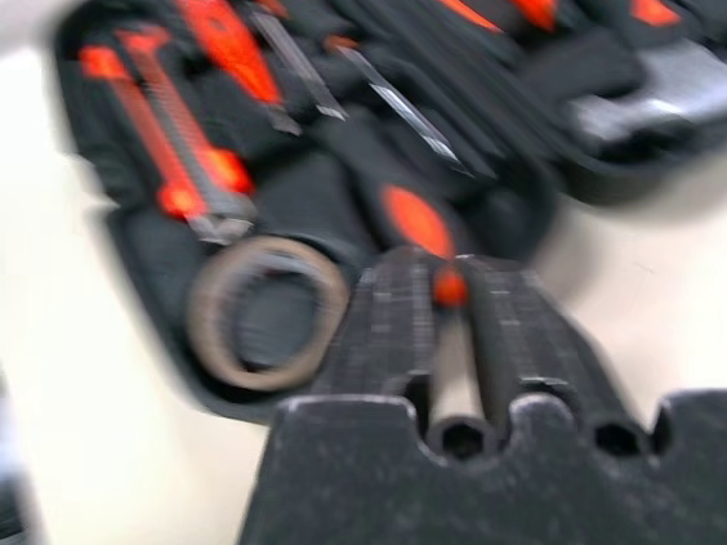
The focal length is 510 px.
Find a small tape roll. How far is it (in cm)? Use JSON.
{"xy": [233, 272], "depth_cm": 17.9}
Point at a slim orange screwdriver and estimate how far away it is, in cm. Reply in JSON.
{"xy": [210, 16], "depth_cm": 25.3}
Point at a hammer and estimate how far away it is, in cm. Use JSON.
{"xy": [694, 86], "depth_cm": 18.8}
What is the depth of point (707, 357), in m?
0.15
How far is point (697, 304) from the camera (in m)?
0.16
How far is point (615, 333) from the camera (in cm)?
16.4
